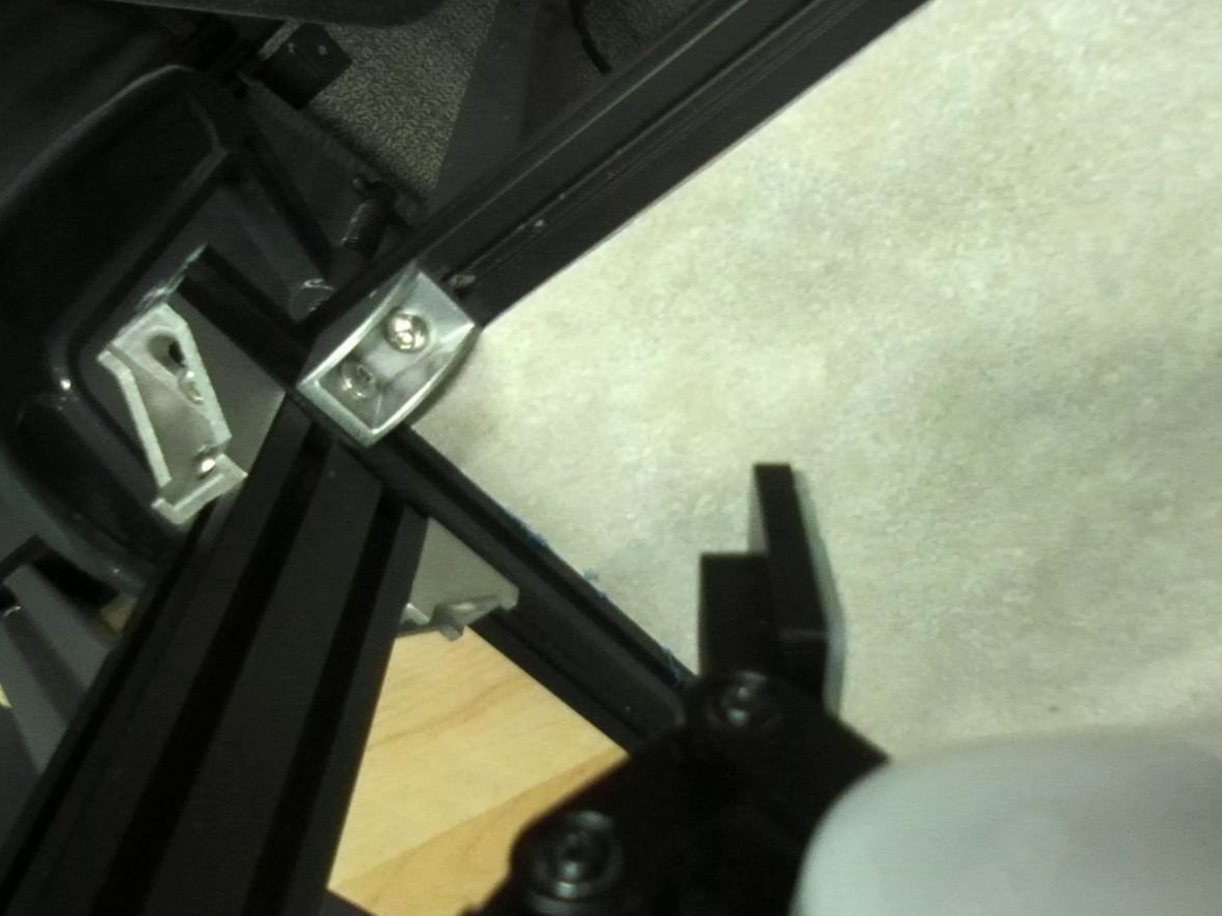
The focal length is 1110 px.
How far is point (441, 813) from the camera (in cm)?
33.7
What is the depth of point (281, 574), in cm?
19.2
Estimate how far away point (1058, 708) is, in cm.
30.8
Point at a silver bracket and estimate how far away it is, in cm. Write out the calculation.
Pixel: (396, 345)
Edges: (325, 412), (450, 297)
Span in pixels = √((450 − 325)² + (412 − 297)²) = 170 px
True span ≈ 3.4 cm
Distance from the camera = focal length × true span ÷ span in pixels = 1110 × 3.4 ÷ 170 = 22.2 cm
